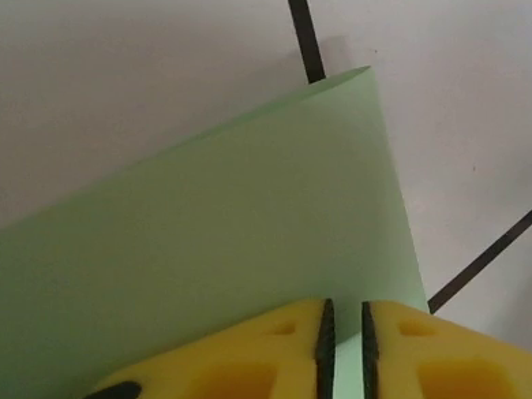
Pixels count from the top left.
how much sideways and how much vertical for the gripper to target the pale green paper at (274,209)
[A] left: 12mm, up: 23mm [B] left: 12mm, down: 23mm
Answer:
A
